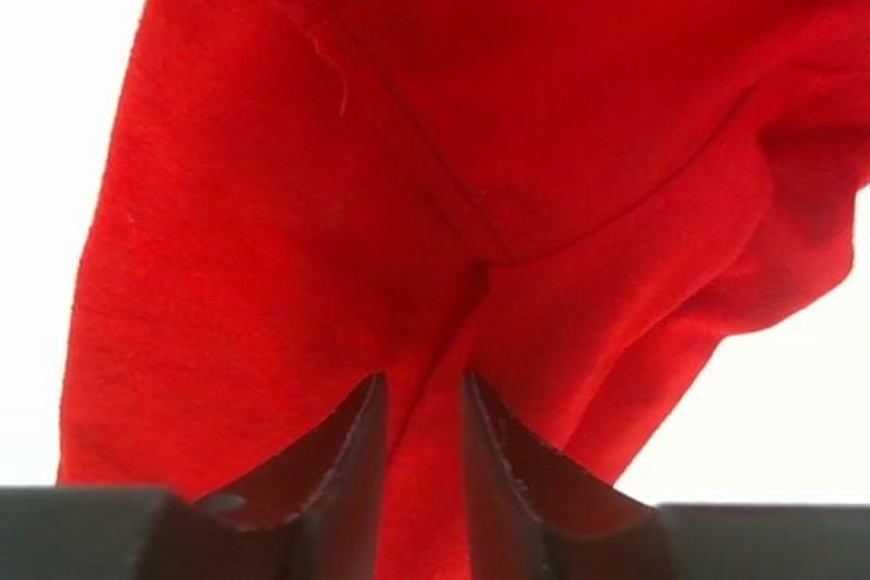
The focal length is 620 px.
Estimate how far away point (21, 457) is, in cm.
19.4
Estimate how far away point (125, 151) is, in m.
0.138
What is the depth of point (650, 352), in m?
0.171
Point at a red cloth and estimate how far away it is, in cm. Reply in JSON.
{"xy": [553, 162], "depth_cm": 13.7}
